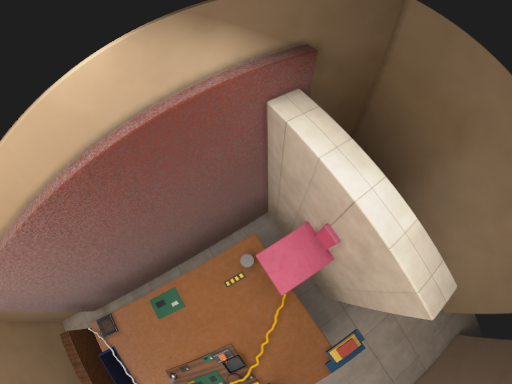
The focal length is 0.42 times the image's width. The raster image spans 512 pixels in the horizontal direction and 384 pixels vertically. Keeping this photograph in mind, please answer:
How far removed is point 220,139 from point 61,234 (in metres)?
0.992

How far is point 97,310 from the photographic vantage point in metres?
2.047

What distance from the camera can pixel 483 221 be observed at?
1.019 m

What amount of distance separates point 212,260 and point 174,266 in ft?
3.092

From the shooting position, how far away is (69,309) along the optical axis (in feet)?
5.012

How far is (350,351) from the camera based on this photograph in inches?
45.73

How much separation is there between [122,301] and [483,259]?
3995 millimetres

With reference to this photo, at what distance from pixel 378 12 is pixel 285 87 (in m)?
0.840

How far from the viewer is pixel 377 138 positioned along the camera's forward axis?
1.874m

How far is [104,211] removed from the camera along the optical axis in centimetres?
88.2

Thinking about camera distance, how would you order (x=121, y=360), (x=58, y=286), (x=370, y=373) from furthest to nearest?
(x=370, y=373) > (x=121, y=360) > (x=58, y=286)

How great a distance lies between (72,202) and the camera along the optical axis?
0.699m

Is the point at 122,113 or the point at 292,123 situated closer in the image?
the point at 122,113

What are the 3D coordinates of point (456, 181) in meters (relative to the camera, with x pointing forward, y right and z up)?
(1.195, 1.628, 0.085)

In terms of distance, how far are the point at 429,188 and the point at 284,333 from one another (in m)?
1.766

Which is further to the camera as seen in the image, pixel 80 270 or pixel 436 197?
pixel 436 197

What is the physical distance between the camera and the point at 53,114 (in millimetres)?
460

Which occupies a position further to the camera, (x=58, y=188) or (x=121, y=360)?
(x=121, y=360)

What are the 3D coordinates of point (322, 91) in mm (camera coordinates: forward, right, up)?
(1260, 439, 663)

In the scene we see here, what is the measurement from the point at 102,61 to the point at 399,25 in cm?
176.1

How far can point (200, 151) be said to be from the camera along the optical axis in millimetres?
984

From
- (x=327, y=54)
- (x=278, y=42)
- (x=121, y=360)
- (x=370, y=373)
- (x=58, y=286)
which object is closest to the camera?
(x=278, y=42)

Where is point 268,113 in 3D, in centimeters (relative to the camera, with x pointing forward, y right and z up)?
(100.0, 6.1, 38.5)
